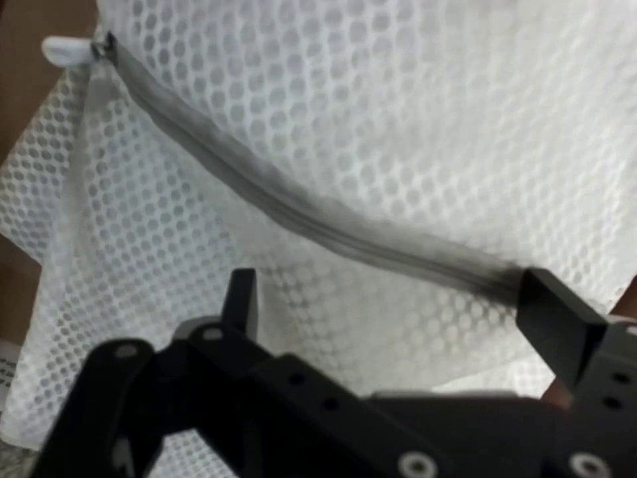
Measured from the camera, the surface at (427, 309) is 15.7 cm away.
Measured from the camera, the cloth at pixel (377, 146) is 14.1 cm away.
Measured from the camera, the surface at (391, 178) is 14.2 cm away.
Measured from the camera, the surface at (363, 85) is 13.8 cm away.
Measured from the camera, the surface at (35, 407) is 20.9 cm away.
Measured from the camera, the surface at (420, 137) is 14.3 cm away.
